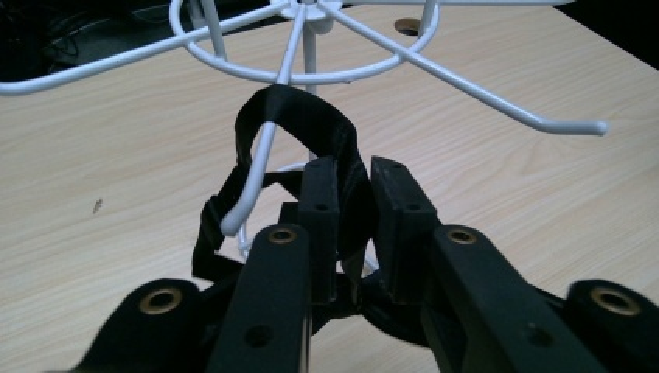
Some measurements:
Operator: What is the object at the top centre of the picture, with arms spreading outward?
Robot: A white wire rack
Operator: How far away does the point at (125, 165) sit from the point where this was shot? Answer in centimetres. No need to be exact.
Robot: Around 34 cm.
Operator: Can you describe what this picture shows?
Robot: A black two-jawed gripper is close to a looped black strap hanging on an arm of a white wire rack, above a light wood-grain surface.
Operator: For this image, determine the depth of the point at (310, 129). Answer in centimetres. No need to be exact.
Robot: Around 11 cm.
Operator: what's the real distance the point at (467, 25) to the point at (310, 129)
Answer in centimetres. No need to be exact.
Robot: Around 50 cm.
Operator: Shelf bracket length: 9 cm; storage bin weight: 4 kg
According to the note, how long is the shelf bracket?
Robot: 9 cm
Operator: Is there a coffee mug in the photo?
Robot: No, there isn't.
